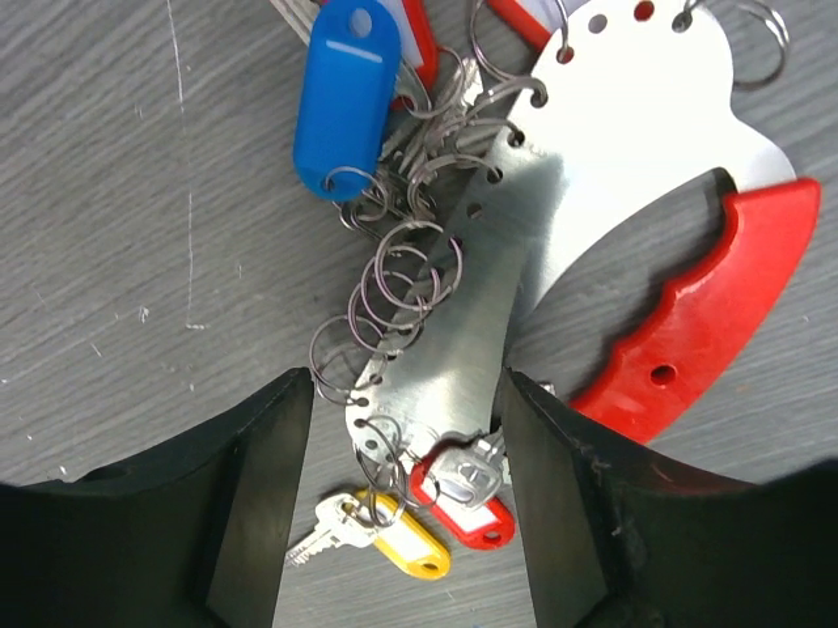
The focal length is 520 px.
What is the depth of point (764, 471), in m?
0.16
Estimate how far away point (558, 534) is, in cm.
9.2
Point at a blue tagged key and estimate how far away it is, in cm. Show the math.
Pixel: (354, 59)
Endpoints: (302, 92), (388, 105)
Span in the image = √((388 - 302)² + (105 - 92)²) = 87 px
Physical span ≈ 2.1 cm
Distance from the camera = focal length · physical span / span in the image = 520 · 2.1 / 87 = 12.6 cm
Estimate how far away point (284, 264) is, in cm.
15.3
